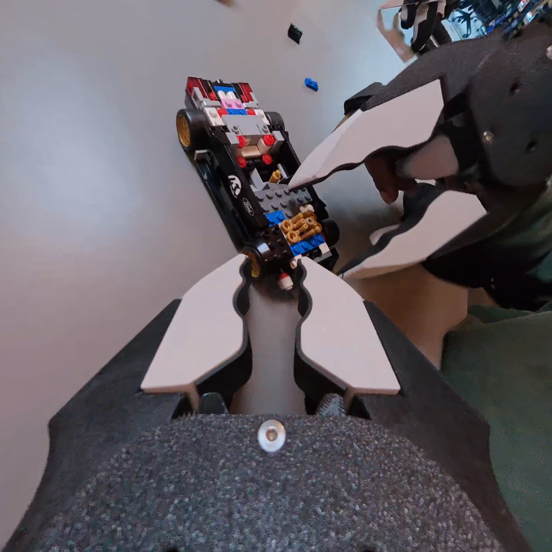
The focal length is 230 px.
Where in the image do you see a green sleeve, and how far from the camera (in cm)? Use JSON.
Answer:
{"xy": [507, 388], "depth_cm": 19.3}

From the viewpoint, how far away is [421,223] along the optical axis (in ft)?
0.461

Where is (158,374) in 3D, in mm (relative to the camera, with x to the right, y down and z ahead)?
(-33, 27, 64)

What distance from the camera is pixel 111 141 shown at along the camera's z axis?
5.42 inches

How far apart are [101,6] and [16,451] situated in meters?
0.260

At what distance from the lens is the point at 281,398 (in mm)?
147

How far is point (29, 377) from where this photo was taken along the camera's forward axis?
9.6 centimetres

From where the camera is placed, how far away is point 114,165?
0.134 metres

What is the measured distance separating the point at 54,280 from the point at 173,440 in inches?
4.19

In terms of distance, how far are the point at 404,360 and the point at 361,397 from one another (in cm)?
2.0

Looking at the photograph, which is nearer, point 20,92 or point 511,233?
point 20,92

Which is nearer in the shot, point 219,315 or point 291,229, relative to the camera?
point 219,315

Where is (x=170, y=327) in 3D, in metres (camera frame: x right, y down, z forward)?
(-0.036, 0.018, 0.079)

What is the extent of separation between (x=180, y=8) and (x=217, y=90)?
0.109 meters

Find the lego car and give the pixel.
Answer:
(254, 179)

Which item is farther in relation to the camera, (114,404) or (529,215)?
(529,215)

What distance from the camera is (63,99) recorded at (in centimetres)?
13.1

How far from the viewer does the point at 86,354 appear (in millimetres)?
107

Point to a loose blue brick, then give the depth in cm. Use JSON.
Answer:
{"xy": [311, 84], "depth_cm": 25.5}

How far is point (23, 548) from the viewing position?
3.8 cm
